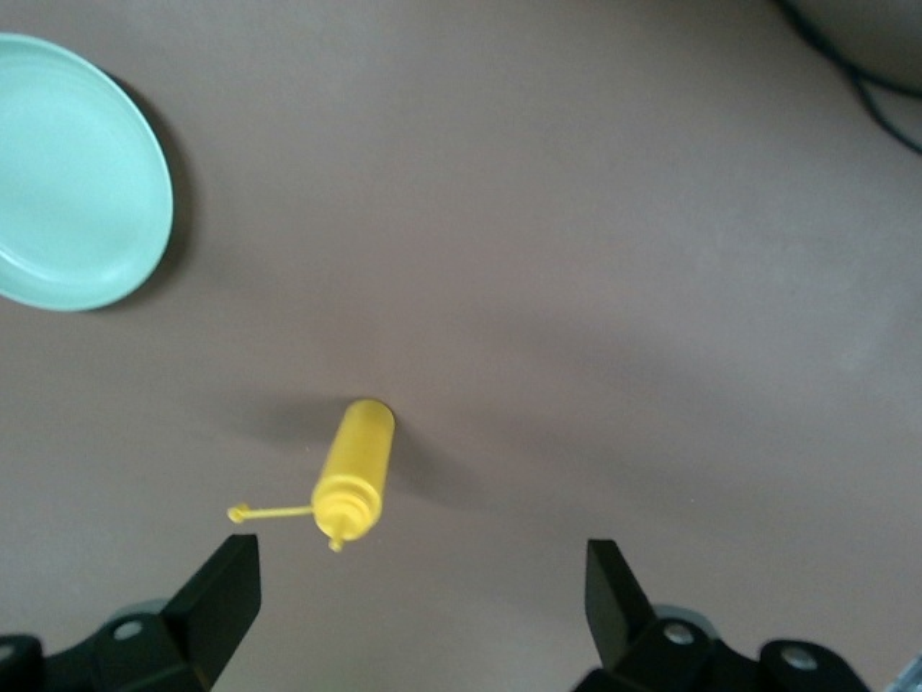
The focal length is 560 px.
- If a rail moved the gripper sideways until it reached the yellow squeeze bottle at (347, 498), would it carry the gripper right or left in the camera image?
- Left.
- Suppose a robot must pull the mint-green plate at (84, 176), not push it, so it lines up with the image centre. Which side of the mint-green plate at (84, 176) should the gripper hold, right or left?
- Right.
